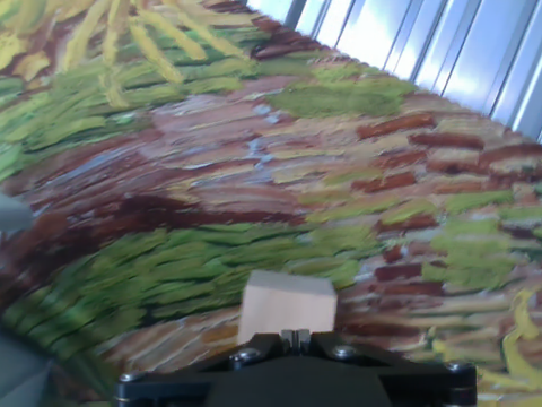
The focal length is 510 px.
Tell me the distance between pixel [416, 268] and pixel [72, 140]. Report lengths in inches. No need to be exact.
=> 11
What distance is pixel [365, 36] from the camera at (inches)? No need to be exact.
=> 15
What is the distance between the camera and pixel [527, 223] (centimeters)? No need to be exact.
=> 37
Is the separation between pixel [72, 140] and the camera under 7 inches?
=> No
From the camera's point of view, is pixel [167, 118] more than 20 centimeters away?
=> Yes
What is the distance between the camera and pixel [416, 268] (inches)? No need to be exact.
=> 15
